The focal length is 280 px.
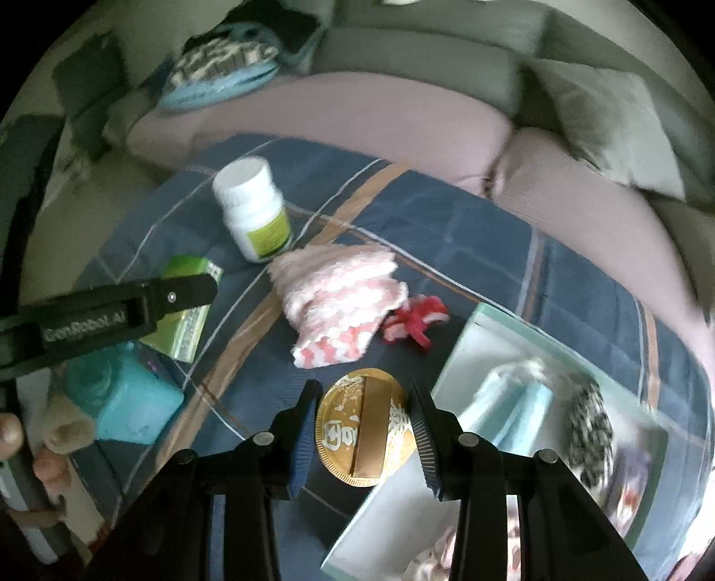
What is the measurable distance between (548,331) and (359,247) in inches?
7.45

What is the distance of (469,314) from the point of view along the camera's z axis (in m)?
0.228

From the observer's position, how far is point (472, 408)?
0.566 feet

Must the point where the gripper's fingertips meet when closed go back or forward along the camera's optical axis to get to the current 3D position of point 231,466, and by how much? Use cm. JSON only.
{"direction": "back", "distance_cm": 6.5}

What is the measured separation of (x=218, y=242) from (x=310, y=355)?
0.592 ft

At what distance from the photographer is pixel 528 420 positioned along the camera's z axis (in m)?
0.160

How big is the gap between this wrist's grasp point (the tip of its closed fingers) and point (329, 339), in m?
0.071

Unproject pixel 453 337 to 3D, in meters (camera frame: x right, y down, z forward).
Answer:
(0.075, 0.019, 0.219)

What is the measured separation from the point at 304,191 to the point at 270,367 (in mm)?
216

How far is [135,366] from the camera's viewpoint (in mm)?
142

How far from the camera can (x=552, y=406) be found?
0.183 m

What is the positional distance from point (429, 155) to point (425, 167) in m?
0.036

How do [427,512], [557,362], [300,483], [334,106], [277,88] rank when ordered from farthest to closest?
1. [277,88]
2. [334,106]
3. [557,362]
4. [427,512]
5. [300,483]

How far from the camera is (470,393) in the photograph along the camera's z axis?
195mm

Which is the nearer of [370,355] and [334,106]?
[370,355]

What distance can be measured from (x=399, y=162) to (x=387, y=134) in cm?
8.7

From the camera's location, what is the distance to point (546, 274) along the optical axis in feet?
0.816

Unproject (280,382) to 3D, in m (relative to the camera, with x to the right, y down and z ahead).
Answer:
(-0.064, 0.053, 0.204)

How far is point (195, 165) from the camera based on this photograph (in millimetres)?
355

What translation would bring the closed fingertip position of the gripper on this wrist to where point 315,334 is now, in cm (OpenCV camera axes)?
(-3.3, -2.3, 5.9)

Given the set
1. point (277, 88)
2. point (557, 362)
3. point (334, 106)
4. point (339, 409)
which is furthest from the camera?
point (277, 88)

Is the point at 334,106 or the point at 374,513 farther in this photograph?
the point at 334,106

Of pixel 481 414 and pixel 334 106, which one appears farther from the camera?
pixel 334 106

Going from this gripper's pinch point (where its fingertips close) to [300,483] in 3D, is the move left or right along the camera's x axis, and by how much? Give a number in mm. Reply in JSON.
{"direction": "left", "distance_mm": 21}

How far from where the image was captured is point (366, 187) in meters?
0.304

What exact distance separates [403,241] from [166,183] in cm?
40.4

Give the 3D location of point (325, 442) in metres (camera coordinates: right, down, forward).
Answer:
(-0.015, 0.052, 0.102)
